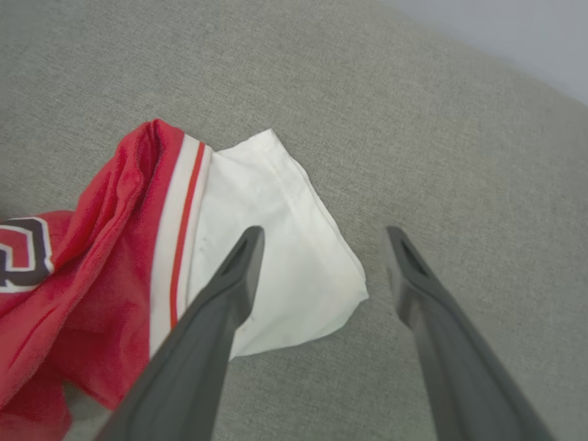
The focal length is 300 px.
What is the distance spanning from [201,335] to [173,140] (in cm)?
13.8

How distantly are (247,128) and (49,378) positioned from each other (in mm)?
178

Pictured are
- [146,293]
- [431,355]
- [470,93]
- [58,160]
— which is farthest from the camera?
[470,93]

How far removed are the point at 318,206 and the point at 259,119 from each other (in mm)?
77

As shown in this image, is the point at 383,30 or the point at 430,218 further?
the point at 383,30

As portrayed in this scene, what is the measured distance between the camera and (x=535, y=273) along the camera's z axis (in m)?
0.210

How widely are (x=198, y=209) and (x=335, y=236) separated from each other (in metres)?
0.084

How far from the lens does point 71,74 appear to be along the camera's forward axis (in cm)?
20.8

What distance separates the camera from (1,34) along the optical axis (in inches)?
8.31

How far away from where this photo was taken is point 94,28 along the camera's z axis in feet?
0.720

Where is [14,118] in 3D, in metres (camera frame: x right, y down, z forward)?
(-0.179, -0.065, 0.196)

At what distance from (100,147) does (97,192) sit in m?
0.057

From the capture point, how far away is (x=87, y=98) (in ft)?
0.670

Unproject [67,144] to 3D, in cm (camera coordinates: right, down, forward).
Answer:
(-14.2, -4.8, 19.5)

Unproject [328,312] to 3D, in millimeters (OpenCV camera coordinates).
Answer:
(21, 56, 181)

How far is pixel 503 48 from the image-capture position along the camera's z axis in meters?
0.413

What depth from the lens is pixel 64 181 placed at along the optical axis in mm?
189

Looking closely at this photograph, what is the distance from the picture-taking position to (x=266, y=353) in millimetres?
179

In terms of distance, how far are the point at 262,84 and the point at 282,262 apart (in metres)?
0.133

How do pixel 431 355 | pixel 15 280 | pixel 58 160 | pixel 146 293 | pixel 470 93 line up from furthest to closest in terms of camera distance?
pixel 470 93, pixel 58 160, pixel 146 293, pixel 15 280, pixel 431 355

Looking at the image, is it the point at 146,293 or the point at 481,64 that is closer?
the point at 146,293

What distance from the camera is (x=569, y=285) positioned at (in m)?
0.212

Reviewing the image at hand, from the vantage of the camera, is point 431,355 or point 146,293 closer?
point 431,355
